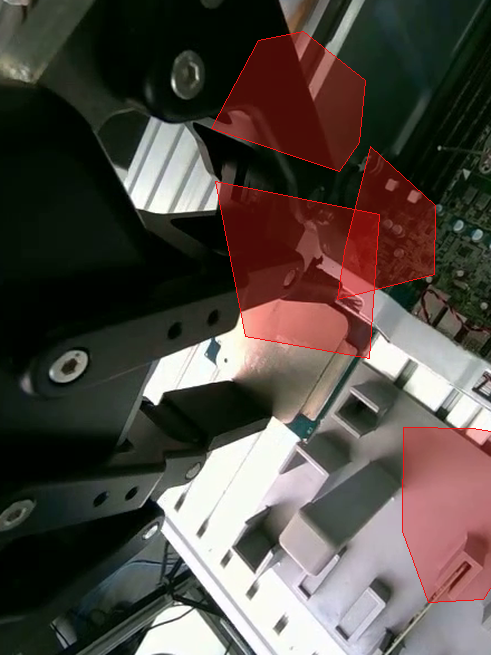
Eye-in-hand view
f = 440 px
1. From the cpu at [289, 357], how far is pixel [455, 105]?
28.4 cm.
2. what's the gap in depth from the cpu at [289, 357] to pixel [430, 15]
12.6 cm.
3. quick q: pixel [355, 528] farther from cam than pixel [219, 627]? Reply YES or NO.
NO.
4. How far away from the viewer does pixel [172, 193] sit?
51.7 cm.
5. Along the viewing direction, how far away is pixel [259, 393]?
15.2 cm.
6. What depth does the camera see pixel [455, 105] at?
31.9 cm.
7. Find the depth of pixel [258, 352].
15.2 cm.
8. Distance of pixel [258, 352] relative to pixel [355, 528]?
17.8 cm.
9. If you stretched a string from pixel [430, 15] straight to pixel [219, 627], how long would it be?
150.5 cm.
